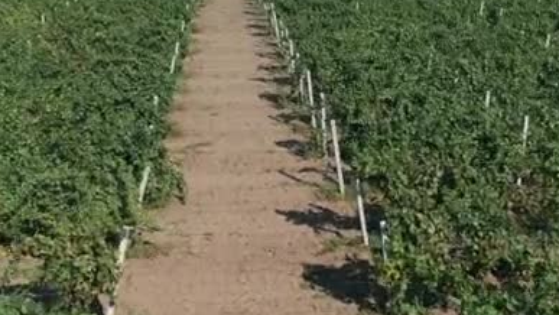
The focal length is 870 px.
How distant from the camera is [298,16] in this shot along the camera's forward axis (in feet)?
87.2

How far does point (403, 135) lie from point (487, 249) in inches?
144

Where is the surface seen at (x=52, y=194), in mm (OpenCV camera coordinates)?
(-2839, 460, 10697)

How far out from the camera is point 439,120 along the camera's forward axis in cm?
1408

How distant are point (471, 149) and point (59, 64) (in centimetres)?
1149

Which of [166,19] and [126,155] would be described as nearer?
[126,155]

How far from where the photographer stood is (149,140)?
1376 centimetres

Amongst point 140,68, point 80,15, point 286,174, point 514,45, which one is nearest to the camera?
point 286,174

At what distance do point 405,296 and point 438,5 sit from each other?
20758mm

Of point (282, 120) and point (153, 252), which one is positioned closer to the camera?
point (153, 252)

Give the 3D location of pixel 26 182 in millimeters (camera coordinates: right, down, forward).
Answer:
(-3199, 318, 10798)

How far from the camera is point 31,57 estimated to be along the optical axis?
67.8 ft

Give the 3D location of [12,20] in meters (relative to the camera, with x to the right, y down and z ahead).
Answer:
(-8.34, -4.27, 26.73)

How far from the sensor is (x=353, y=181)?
1453 cm

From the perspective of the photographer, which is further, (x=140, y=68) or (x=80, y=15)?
(x=80, y=15)

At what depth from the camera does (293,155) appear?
53.6 ft

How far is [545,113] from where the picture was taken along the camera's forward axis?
50.5ft

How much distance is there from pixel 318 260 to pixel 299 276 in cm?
55

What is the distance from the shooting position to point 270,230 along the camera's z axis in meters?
12.9

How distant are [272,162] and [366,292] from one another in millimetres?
5464

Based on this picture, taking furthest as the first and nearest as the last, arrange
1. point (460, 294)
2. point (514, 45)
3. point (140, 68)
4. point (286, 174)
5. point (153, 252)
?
1. point (514, 45)
2. point (140, 68)
3. point (286, 174)
4. point (153, 252)
5. point (460, 294)

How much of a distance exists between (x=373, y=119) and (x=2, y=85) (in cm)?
764

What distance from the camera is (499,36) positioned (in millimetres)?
23825
